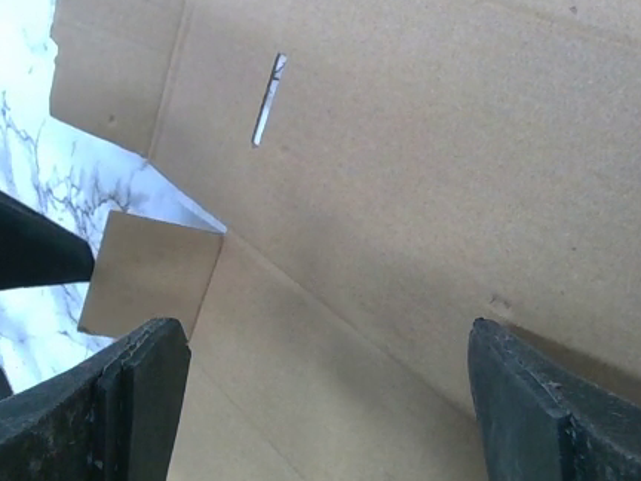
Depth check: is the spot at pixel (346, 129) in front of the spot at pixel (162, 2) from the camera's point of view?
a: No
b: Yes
b
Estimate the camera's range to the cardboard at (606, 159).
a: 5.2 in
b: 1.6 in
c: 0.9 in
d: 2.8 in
a
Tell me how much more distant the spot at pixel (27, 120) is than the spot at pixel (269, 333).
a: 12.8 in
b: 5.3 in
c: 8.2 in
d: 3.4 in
b
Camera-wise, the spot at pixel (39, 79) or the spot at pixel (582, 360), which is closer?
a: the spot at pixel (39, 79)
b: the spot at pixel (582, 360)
b
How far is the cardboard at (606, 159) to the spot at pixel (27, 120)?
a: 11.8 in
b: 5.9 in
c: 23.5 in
a
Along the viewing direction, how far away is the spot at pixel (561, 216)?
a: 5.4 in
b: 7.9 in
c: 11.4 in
a
